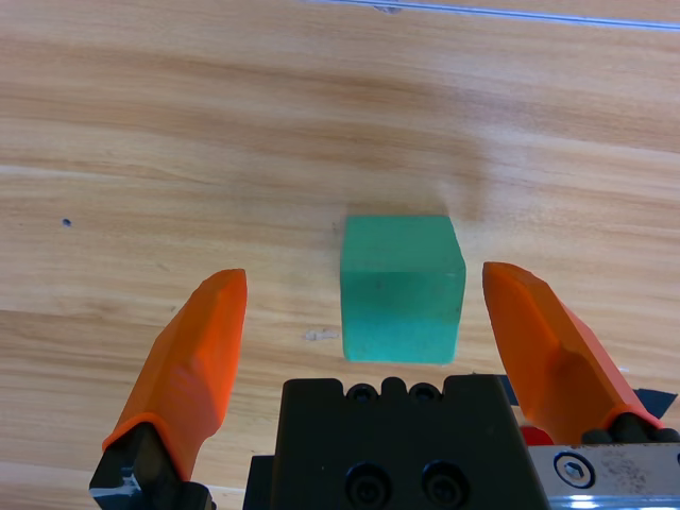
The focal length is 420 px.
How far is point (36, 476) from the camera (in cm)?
28.9
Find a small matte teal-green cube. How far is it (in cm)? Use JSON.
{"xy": [402, 271], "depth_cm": 13.2}
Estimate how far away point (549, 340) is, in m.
0.10
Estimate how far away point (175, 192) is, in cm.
16.7
